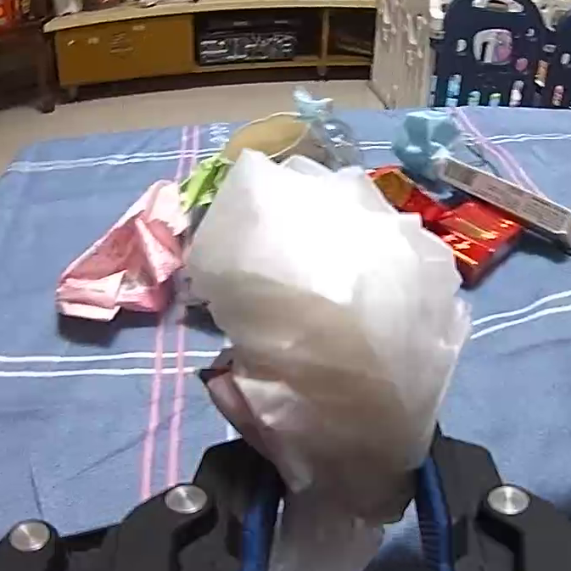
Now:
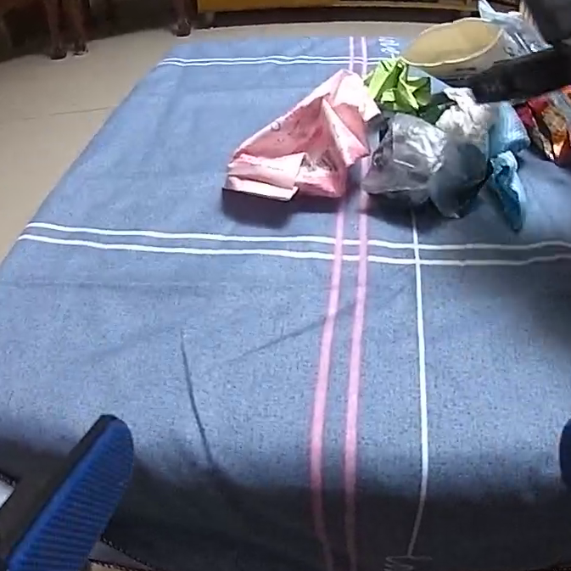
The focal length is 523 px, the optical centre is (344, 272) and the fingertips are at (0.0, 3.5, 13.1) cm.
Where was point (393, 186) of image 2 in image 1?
[204, 297]
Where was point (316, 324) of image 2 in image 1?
[139, 439]
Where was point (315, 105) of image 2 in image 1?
[129, 225]
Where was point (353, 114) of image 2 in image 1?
[165, 230]
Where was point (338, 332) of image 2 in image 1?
[158, 445]
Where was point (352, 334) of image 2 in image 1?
[170, 446]
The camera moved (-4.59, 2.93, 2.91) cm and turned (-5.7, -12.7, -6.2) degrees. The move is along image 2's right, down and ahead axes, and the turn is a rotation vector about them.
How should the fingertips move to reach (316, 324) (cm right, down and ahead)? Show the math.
Same point in image 1: (139, 439)
Lens distortion: too large to triangulate
Depth ≈ 26.0 cm
Right of the camera = (x - centre x) · depth / focal length = (316 - 344) · 26.0 / 523 = -1.4 cm
Down from the camera = (y - centre y) · depth / focal length = (324 - 272) · 26.0 / 523 = 2.6 cm
Offset = (right, down, depth) - fingertips = (-1.4, 2.6, 26.0) - (0.0, 3.5, 13.1) = (-1.4, -0.9, 12.9) cm
If I closed now, would that point be between the fingertips? no
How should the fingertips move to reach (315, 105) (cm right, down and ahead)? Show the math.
Same point in image 1: (129, 225)
Lens distortion: large, but it mostly cancels out here
With the camera's turn undone = (129, 225) rotated by (5.7, 12.7, 6.2) degrees = (261, 160)
Shift in y = 160 - 105 = 55 px
Pixels from centre = 160 - 272 = -112 px
Depth = (focal length · move down - pixels from centre · move ahead) / shift = (523 · 2.93 - (-112) · 2.91) / 55 = (1532.39 - (-325.92)) / 55 = 1858.31 / 55 = 33.8 cm
Right of the camera ≈ -1.9 cm
Down from the camera ≈ -11.2 cm
Offset = (right, down, depth) - fingertips = (-1.9, -11.2, 33.8) - (0.0, 3.5, 13.1) = (-1.9, -14.7, 20.7) cm
If I closed now, would that point be between the fingertips? no
